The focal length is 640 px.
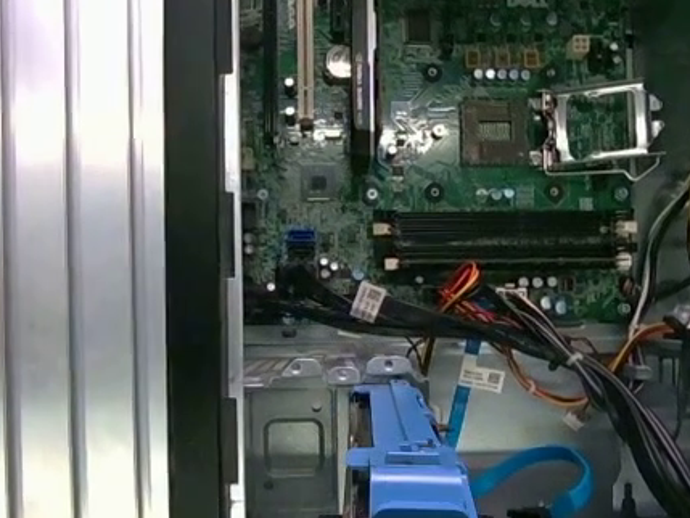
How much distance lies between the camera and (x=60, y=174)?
407 mm

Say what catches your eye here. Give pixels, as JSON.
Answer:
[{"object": "flat blue cable", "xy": [547, 456]}]

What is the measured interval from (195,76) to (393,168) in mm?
180

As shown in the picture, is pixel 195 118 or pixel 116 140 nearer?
pixel 195 118

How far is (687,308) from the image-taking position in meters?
0.398

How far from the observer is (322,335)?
391 mm

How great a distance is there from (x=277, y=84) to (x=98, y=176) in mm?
126

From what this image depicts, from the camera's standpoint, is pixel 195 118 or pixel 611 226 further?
pixel 611 226

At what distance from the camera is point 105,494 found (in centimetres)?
39.3

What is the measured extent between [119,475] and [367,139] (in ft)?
0.842

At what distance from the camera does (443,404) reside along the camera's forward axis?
1.301ft

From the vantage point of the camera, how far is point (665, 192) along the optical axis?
407 mm

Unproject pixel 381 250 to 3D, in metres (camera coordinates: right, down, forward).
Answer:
(0.022, -0.005, 0.377)

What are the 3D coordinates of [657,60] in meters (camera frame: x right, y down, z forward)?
(0.187, -0.119, 0.383)

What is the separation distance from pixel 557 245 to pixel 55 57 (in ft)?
1.094

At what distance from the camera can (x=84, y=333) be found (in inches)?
15.76

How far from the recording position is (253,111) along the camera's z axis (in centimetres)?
39.6

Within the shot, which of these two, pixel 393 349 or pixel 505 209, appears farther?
pixel 505 209
